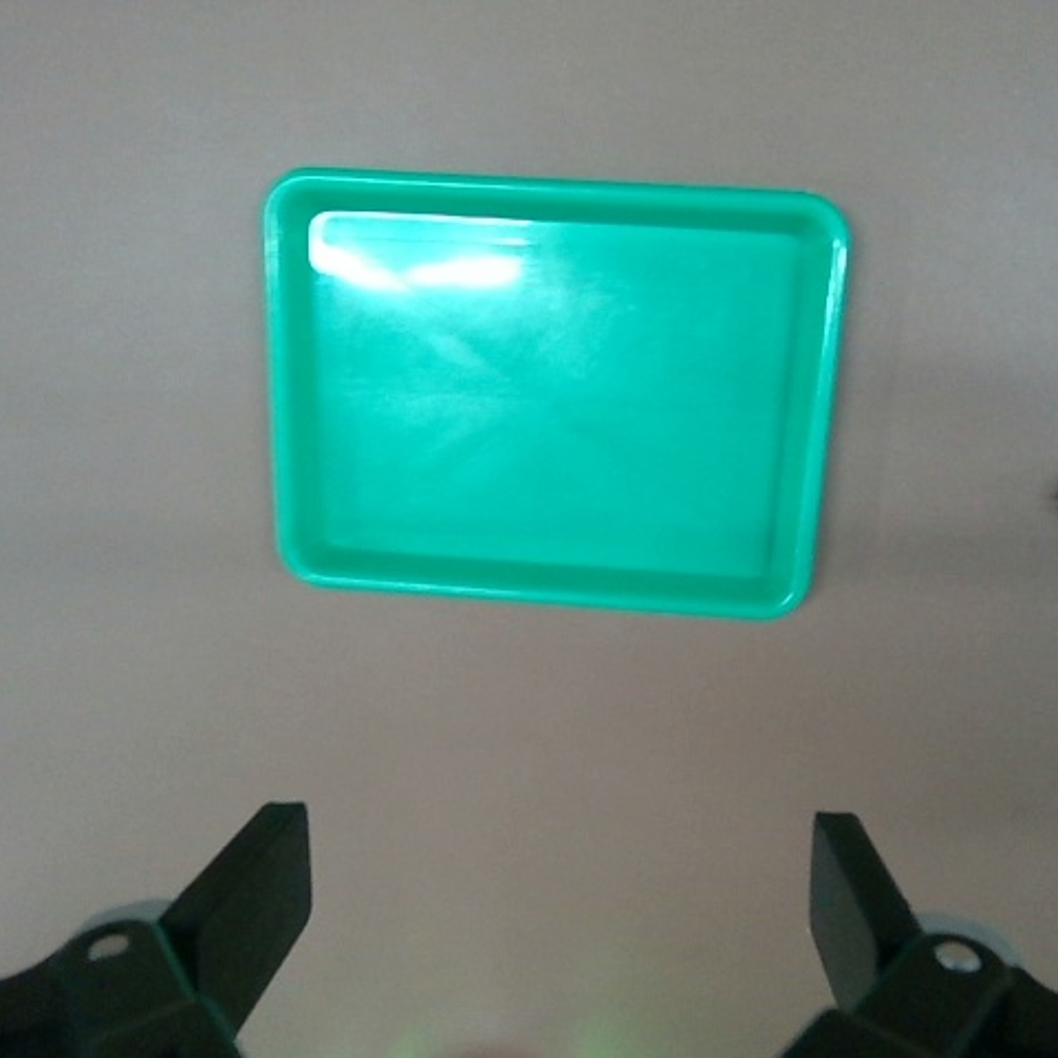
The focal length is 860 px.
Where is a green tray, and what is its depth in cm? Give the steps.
Position in the image: (552, 391)
Edges: (271, 381), (830, 407)
Apparent span = sqrt((830 - 271)^2 + (407 - 381)^2) = 560 px
True span ≈ 33.8 cm
Depth = focal length * true span / apparent span = 860 * 33.8 / 560 = 51.9 cm
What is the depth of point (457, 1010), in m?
0.66
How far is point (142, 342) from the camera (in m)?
0.54
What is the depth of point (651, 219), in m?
0.50
